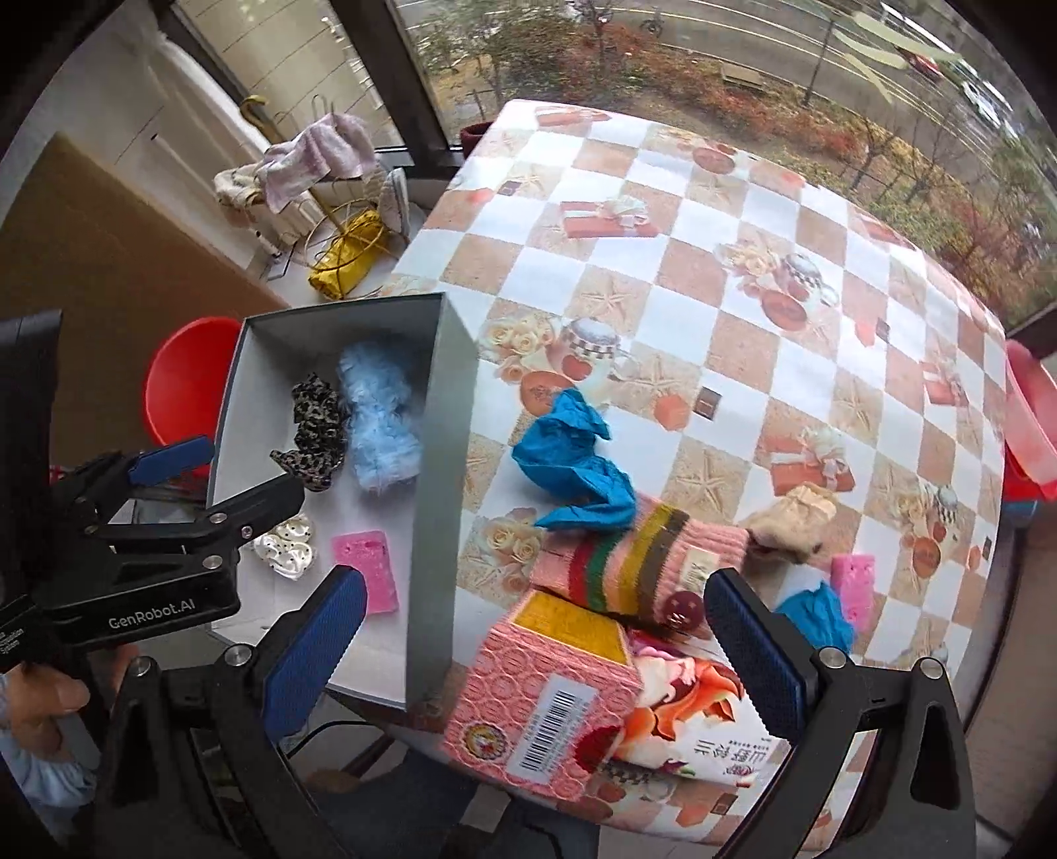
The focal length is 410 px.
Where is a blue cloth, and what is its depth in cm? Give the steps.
Pixel: (555, 454)
Edge pixels: (551, 411), (592, 529)
Span in the image = sqrt((592 - 551)^2 + (529 - 411)^2) = 125 px
Actual span ≈ 9.0 cm
Distance from the camera = focal length * actual span / span in the image = 410 * 9.0 / 125 = 29.5 cm
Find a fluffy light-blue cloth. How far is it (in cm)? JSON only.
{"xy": [372, 371], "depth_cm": 31.5}
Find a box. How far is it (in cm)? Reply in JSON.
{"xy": [552, 687], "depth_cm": 16.0}
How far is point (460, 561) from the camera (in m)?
0.328
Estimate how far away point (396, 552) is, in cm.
33.2
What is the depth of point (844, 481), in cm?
29.0
